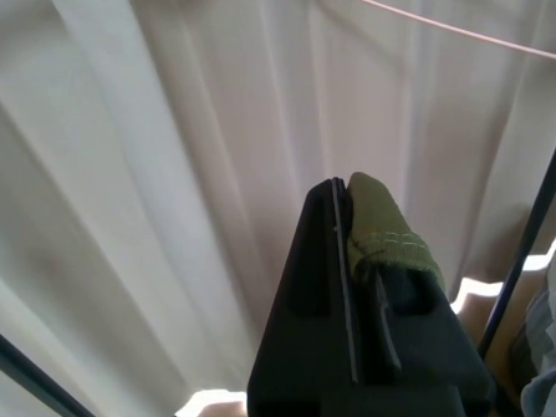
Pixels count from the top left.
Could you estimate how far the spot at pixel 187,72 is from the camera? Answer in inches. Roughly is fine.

The depth is 21 inches.

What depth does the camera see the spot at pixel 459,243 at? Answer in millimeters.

Roughly 945 millimeters.

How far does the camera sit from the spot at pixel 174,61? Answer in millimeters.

Looks like 515 millimeters.

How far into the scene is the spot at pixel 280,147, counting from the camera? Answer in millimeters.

Somewhere near 589 millimeters.

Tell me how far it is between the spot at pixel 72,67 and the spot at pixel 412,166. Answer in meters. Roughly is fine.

It comes to 0.53 meters.

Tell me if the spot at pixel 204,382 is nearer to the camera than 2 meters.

yes

